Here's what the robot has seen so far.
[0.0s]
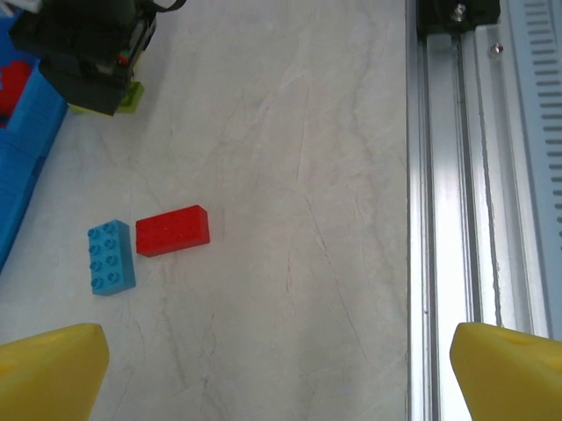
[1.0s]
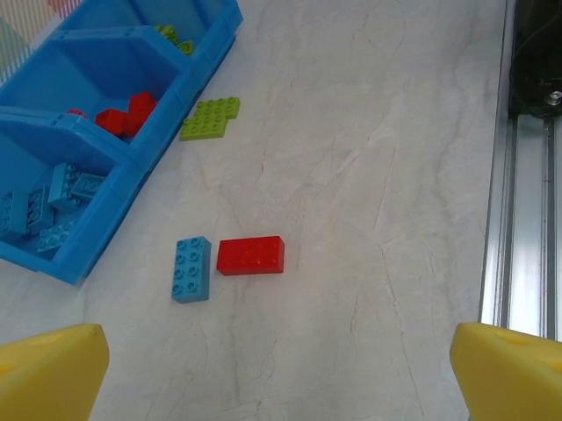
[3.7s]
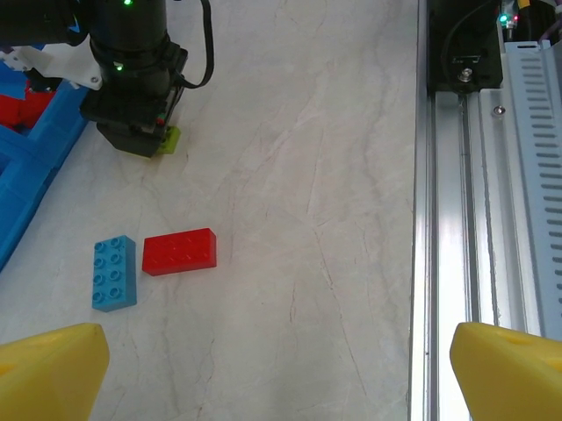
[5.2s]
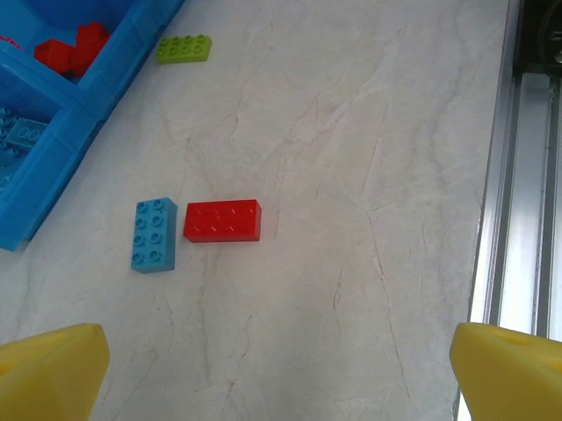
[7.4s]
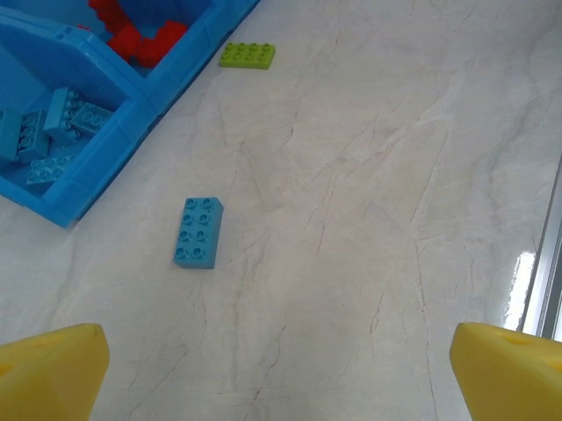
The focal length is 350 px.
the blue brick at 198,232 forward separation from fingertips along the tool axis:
19.8cm
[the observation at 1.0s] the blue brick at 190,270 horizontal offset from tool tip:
8.5cm to the left
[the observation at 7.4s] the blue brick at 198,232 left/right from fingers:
6.8cm to the left
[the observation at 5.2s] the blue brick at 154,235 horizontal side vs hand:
left
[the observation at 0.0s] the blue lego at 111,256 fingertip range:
25.9cm
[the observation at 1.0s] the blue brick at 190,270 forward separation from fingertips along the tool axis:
21.6cm
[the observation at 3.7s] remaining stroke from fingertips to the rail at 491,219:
18.9cm
